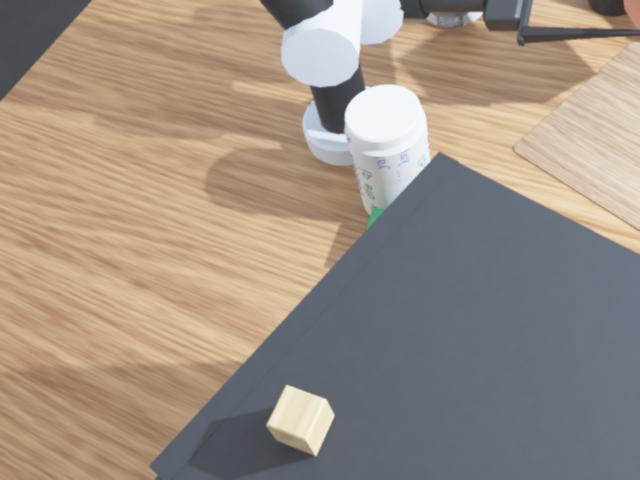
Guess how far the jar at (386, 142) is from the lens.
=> Depth: 770 millimetres.
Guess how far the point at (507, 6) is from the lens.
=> Depth: 810 millimetres.
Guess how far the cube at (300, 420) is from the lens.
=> Depth: 415 millimetres.
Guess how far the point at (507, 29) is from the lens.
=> Depth: 826 millimetres.
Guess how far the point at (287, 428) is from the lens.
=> Depth: 414 millimetres.
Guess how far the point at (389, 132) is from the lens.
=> Depth: 772 millimetres.
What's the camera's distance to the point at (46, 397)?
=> 857 millimetres or so.
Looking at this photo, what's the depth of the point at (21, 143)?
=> Somewhere near 1098 millimetres.
